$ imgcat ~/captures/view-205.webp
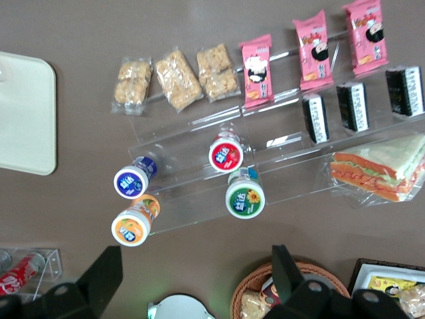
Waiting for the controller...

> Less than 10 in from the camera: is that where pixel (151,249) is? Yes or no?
No
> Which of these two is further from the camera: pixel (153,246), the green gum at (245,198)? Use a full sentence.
Of pixel (153,246) and the green gum at (245,198), the one sitting further away is pixel (153,246).
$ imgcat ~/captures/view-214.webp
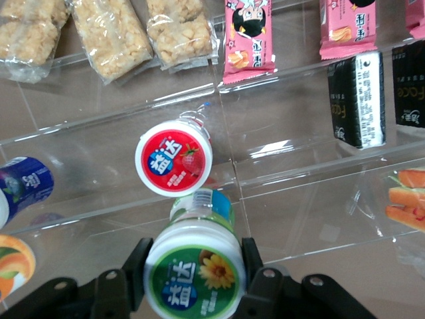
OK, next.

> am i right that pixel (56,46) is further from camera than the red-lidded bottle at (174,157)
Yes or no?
Yes
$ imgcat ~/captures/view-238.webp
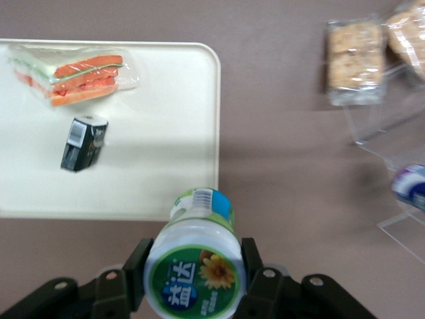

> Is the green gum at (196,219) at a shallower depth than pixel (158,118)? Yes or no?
Yes
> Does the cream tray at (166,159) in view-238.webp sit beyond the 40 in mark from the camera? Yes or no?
No
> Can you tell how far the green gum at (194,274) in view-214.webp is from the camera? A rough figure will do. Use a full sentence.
The green gum at (194,274) in view-214.webp lies at roughly 5 in from the camera.
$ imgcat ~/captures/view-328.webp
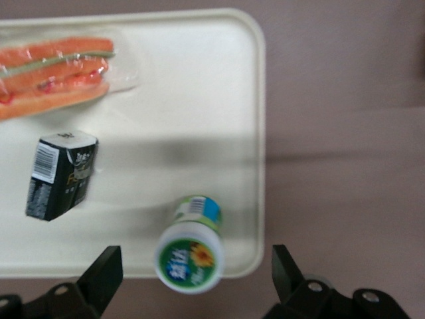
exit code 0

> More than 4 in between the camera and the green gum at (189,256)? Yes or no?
Yes
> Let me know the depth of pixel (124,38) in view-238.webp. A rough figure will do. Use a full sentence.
Measured from the camera, pixel (124,38) in view-238.webp is 14 in away.
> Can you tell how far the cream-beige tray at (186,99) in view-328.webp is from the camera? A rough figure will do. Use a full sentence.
Relative to the camera, the cream-beige tray at (186,99) in view-328.webp sits at a depth of 10 in.
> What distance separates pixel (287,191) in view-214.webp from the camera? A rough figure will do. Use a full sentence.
As far as I can tell, pixel (287,191) in view-214.webp is 14 in from the camera.
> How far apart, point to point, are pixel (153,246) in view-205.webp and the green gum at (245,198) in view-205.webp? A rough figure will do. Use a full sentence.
As the crow flies, pixel (153,246) in view-205.webp to the green gum at (245,198) in view-205.webp is 16 in.
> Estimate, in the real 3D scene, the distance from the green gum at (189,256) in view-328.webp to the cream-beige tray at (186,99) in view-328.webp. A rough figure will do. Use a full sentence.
The direct distance between the green gum at (189,256) in view-328.webp and the cream-beige tray at (186,99) in view-328.webp works out to 6 in.
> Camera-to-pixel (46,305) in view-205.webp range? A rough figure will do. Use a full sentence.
The depth of pixel (46,305) in view-205.webp is 4 in.
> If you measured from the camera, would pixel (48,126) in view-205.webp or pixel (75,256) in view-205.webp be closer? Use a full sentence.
Comparing pixel (48,126) in view-205.webp and pixel (75,256) in view-205.webp, the smaller distance from the camera belongs to pixel (48,126) in view-205.webp.
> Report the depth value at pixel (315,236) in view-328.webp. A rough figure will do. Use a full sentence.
The range from the camera to pixel (315,236) in view-328.webp is 11 in.
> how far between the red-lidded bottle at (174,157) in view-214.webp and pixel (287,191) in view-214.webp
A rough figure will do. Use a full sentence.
The red-lidded bottle at (174,157) in view-214.webp and pixel (287,191) in view-214.webp sit about 9 in from each other.
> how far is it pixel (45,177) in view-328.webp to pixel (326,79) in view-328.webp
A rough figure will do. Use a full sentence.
A string stretched from pixel (45,177) in view-328.webp to pixel (326,79) in view-328.webp would measure 11 in.
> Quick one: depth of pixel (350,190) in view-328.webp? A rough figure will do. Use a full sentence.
The distance between the lens and pixel (350,190) in view-328.webp is 10 in.
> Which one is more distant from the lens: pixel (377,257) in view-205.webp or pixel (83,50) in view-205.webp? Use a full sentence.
Between pixel (377,257) in view-205.webp and pixel (83,50) in view-205.webp, the one lying at greater depth is pixel (377,257) in view-205.webp.
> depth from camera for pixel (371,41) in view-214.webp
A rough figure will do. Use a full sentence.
The camera sees pixel (371,41) in view-214.webp at a depth of 11 in.
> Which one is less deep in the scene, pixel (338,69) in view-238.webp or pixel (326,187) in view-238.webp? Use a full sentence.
Between pixel (338,69) in view-238.webp and pixel (326,187) in view-238.webp, the one closer to the camera is pixel (338,69) in view-238.webp.
